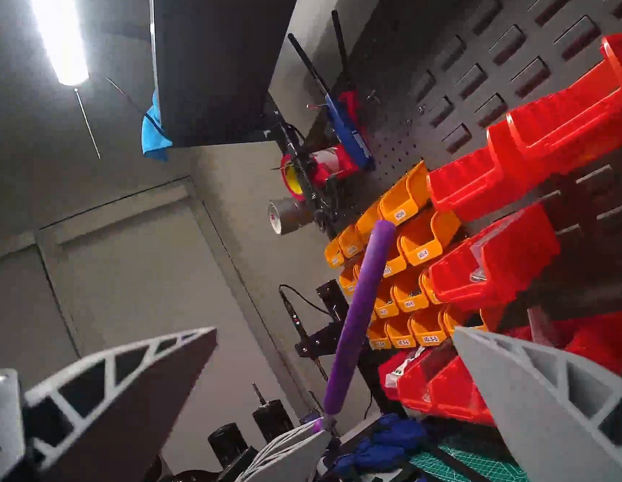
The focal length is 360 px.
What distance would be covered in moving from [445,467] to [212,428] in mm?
1983

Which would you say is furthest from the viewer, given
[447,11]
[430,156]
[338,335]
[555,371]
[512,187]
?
[338,335]

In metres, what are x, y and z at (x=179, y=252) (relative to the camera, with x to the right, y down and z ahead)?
(-0.900, 0.079, 2.427)

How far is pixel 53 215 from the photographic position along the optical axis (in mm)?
2219

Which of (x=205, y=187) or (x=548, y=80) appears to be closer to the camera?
(x=548, y=80)

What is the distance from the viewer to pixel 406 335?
2.366 feet

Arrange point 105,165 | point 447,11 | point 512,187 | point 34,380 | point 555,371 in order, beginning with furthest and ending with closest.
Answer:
point 105,165, point 34,380, point 447,11, point 512,187, point 555,371

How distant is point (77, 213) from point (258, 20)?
84.94 inches

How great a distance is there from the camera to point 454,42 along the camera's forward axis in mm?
451

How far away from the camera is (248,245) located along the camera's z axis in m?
2.24

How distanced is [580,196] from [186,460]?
2412 millimetres

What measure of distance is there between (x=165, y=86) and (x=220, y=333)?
1.88m

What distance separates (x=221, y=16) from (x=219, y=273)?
2.00 meters

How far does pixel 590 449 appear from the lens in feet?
0.17

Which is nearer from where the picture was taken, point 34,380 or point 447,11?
point 447,11

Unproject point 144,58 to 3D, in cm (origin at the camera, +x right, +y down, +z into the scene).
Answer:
(-98.4, -106.7, 197.3)

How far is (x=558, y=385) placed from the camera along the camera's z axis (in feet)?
0.23

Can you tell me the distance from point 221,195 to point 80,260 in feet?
3.25

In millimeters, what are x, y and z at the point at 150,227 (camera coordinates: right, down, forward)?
(-1105, -90, 2416)

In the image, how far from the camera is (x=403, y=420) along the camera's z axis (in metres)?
0.68

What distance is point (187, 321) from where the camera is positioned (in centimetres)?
230.3

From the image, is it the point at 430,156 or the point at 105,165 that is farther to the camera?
the point at 105,165

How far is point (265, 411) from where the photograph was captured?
2.363 feet
